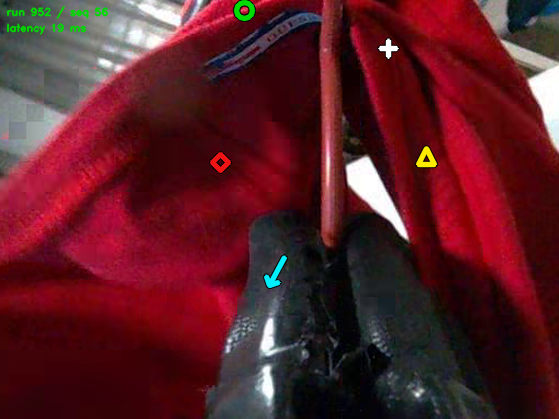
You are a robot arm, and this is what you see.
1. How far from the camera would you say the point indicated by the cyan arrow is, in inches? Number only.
2.6
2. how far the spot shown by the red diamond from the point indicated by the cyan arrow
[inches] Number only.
1.9
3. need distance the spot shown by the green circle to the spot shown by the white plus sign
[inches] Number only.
1.3
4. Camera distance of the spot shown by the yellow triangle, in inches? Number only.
3.7
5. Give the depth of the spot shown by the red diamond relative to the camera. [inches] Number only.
4.1
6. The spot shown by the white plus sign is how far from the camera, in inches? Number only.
3.7
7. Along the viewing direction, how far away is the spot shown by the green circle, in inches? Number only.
3.6
